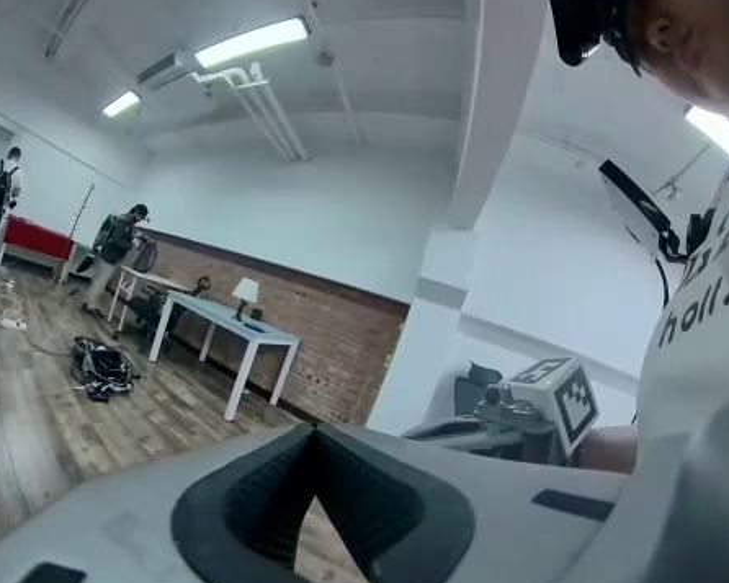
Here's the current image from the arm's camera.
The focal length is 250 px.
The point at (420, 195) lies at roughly 246.4 cm from the camera.
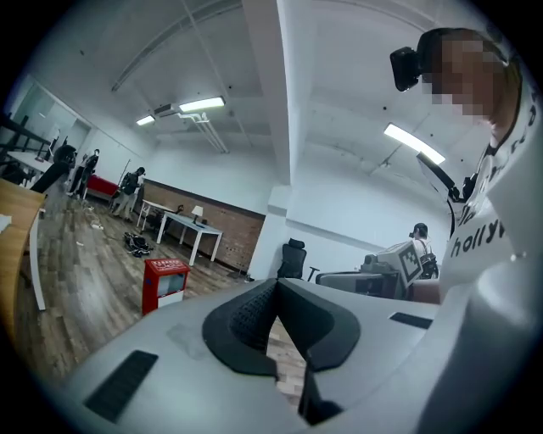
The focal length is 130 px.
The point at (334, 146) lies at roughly 235.6 cm from the camera.
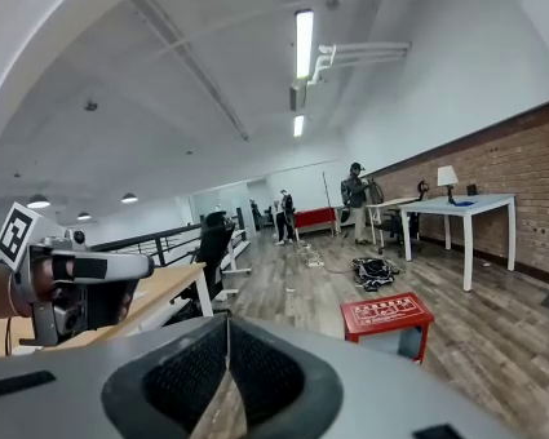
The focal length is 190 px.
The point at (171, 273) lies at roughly 108.6 cm from the camera.
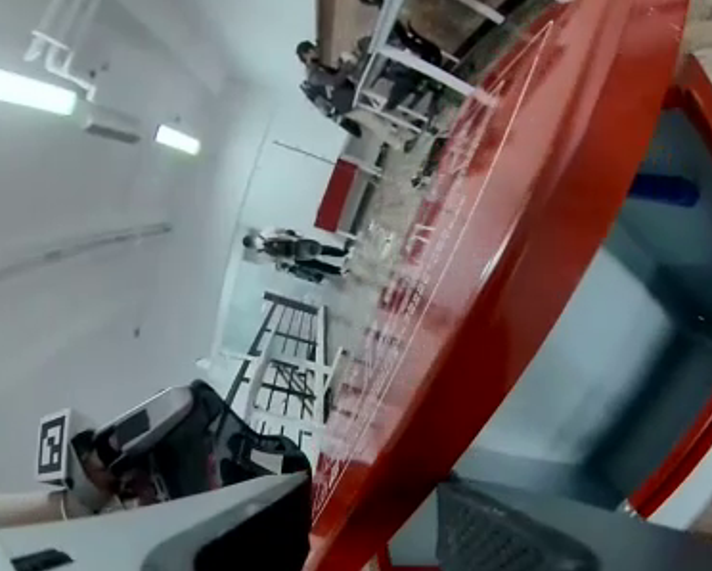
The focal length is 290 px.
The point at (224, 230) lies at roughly 525.2 cm from the camera.
